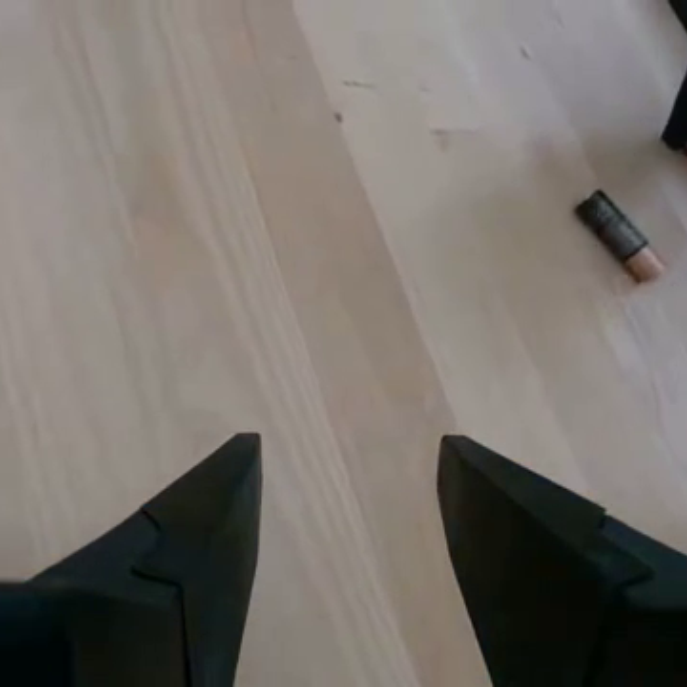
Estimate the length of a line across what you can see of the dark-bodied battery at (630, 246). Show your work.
Physical size ≈ 4.8 cm
Edge pixels: (587, 200), (657, 275)
Size in the image = √((657 − 587)² + (275 − 200)²) = 103 px
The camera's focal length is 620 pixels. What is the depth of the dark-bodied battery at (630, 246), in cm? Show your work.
Depth = focal length × physical size ÷ size in the image = 620 × 4.8 ÷ 103 = 28.9 cm
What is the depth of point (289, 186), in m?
0.230
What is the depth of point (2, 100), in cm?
19.9
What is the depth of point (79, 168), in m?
0.201
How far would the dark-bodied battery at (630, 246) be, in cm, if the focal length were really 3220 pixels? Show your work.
Depth = focal length × physical size ÷ size in the image = 3220 × 4.8 ÷ 103 = 150.1 cm
